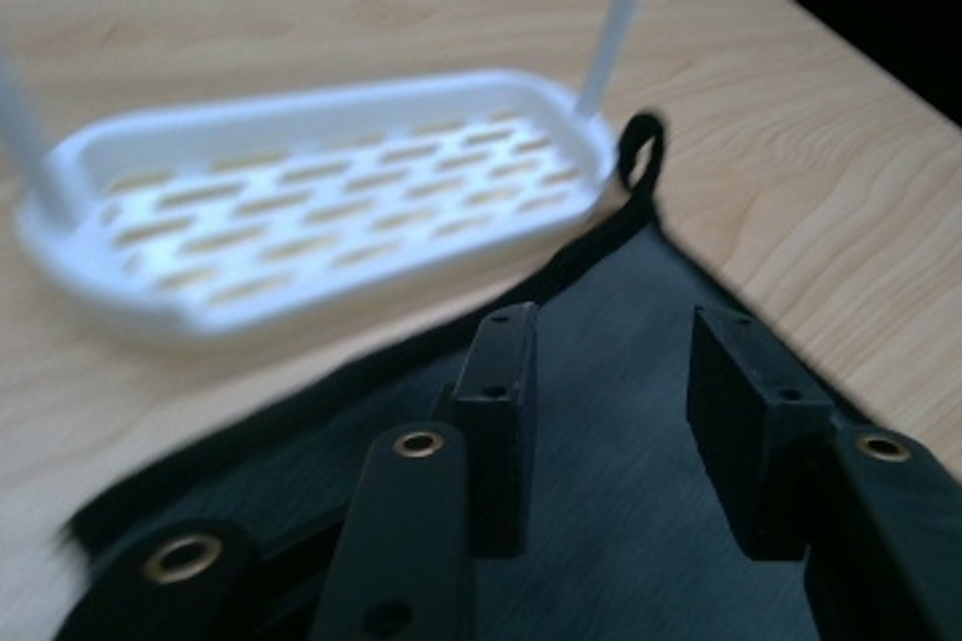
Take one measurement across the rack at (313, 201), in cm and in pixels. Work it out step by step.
True size ≈ 15.7 cm
Edges: (24, 193), (613, 155)
Apparent size = √((613 - 24)² + (193 - 155)²) = 590 px
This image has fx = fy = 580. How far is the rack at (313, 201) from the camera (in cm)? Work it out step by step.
Distance from the camera = focal length · true size / apparent size = 580 · 15.7 / 590 = 15.4 cm
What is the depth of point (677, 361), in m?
0.179
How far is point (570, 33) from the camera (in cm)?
30.2
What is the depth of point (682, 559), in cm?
14.2
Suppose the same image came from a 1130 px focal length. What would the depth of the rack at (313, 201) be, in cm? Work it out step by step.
Distance from the camera = focal length · true size / apparent size = 1130 · 15.7 / 590 = 30.1 cm
